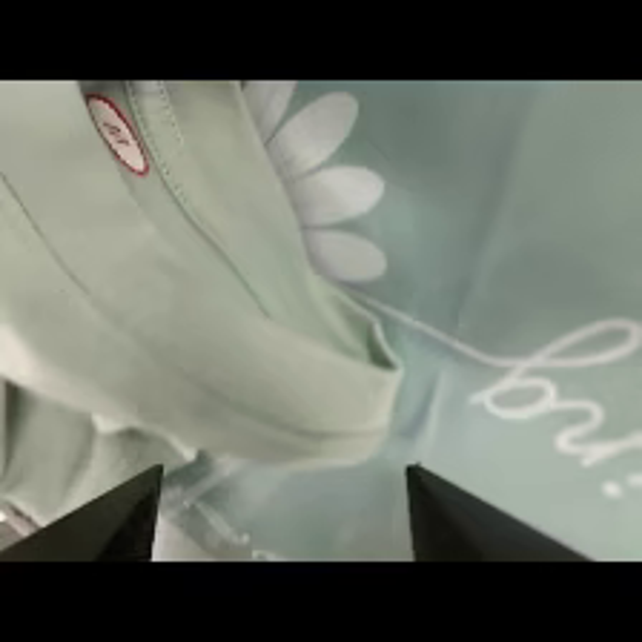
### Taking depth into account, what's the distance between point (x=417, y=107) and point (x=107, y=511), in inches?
4.7 in

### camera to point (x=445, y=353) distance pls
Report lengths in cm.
18.3 cm

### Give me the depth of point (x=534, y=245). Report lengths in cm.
15.5 cm

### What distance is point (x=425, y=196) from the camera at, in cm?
16.4 cm

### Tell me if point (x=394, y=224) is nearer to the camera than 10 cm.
no

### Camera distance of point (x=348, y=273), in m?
0.185 m

